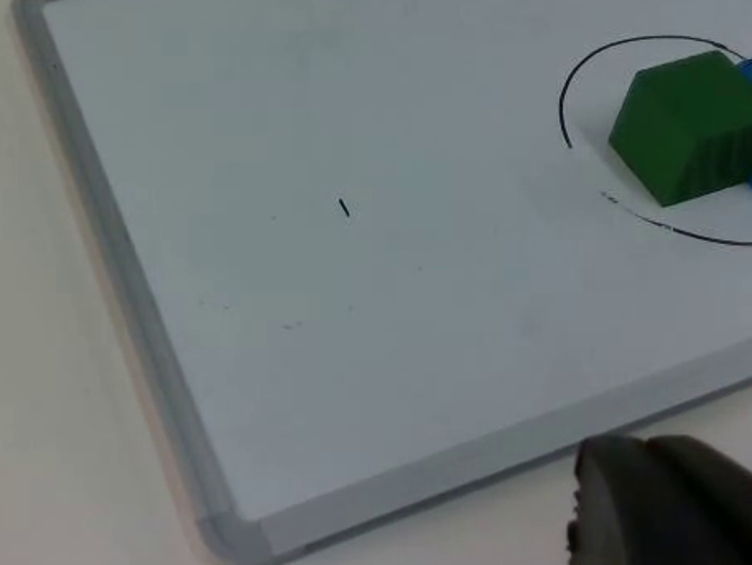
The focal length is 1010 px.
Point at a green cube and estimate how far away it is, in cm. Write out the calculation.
Position in the image: (688, 127)
Endpoints: (671, 65), (710, 191)
Apparent size = √((710 − 671)² + (191 − 65)²) = 132 px
Physical size ≈ 6.5 cm
Depth = focal length × physical size / apparent size = 1010 × 6.5 / 132 = 49.7 cm
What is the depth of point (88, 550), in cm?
39.5
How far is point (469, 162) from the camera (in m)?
0.527
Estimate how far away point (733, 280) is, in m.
0.474
